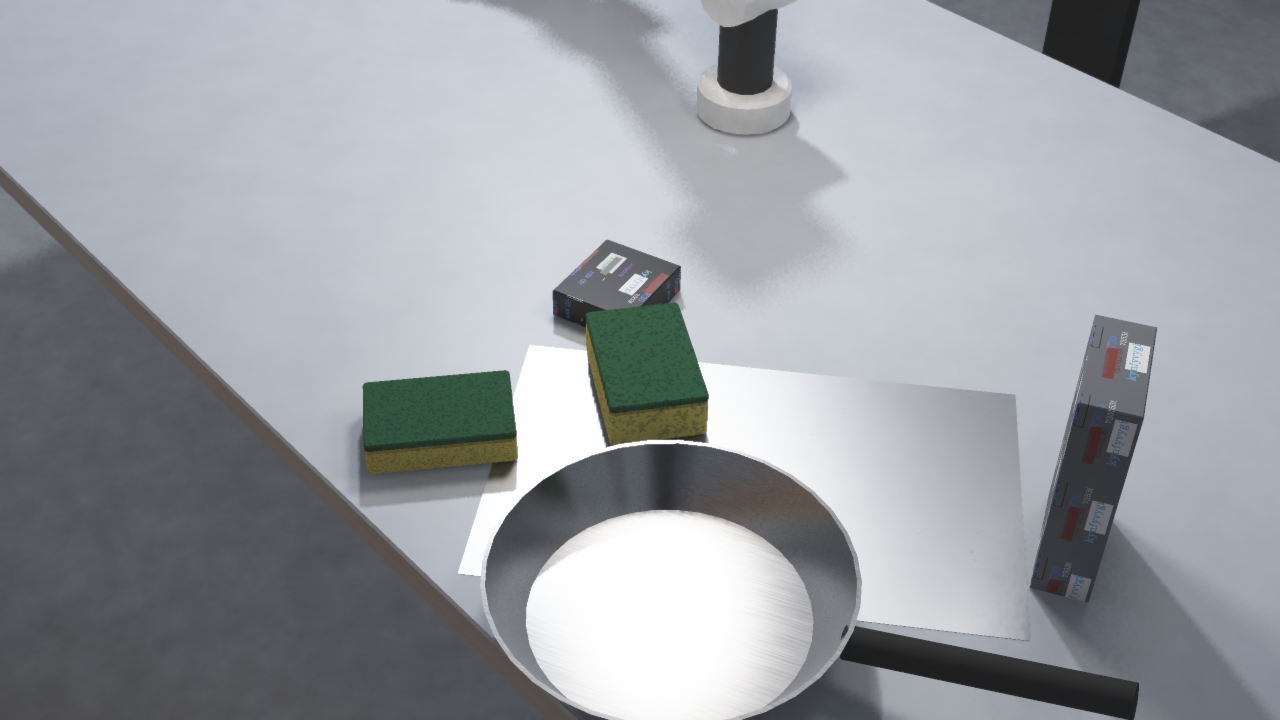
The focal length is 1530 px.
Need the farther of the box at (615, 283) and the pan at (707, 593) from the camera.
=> the box
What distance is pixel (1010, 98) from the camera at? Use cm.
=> 149.7 centimetres
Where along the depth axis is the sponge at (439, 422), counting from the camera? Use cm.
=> 109.3 centimetres
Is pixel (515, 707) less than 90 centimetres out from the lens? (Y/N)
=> N
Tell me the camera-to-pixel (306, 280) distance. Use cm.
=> 126.6 centimetres
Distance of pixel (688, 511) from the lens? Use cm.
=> 106.3 centimetres
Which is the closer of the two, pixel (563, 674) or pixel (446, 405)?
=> pixel (563, 674)
